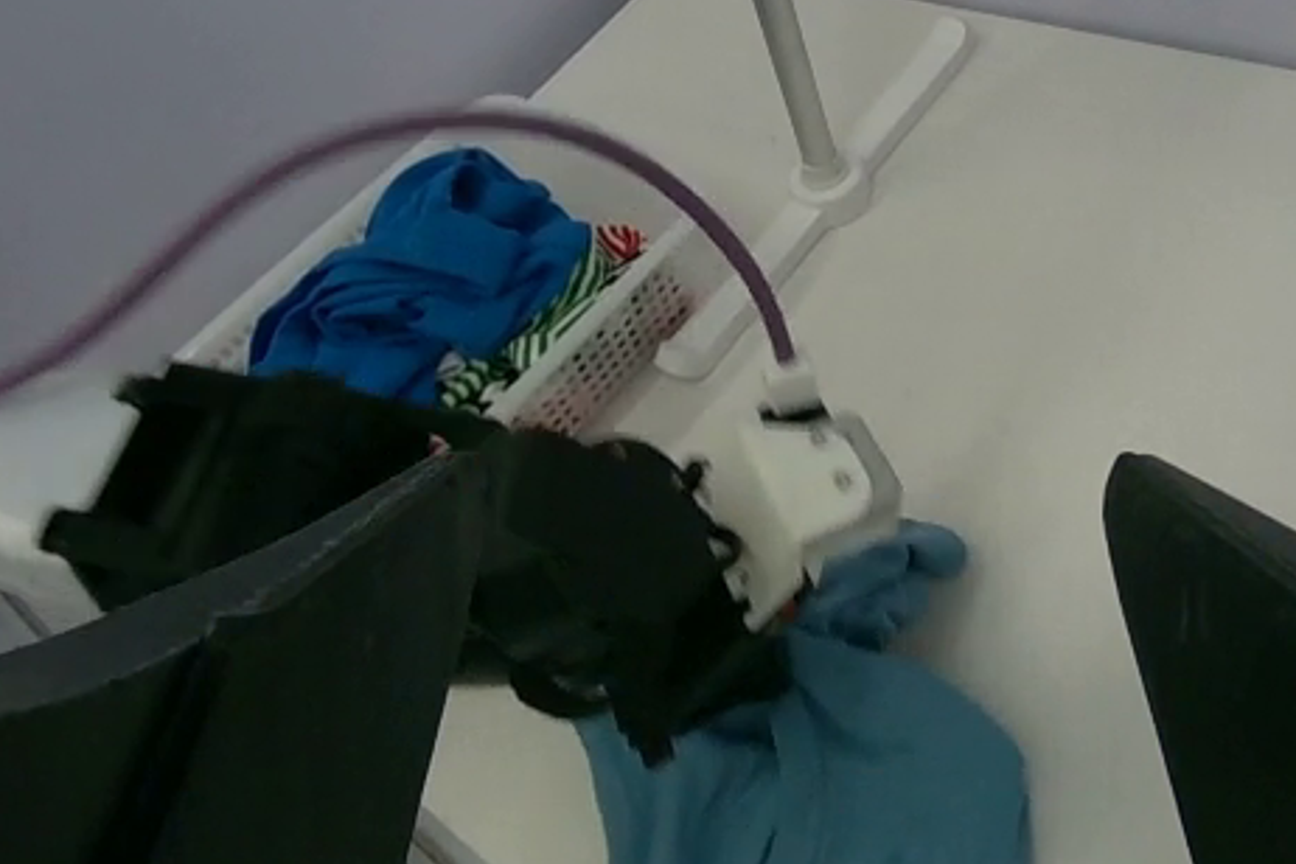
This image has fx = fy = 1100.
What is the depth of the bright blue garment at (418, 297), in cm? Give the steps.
True size ≈ 9.8 cm
Endpoints: (363, 245), (478, 355)
Size in pixels = √((478 - 363)² + (355 - 245)²) = 159 px
Depth = focal length · true size / size in pixels = 1100 · 9.8 / 159 = 67.8 cm
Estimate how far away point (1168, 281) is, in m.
0.68
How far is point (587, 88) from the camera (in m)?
0.99
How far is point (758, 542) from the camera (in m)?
0.39
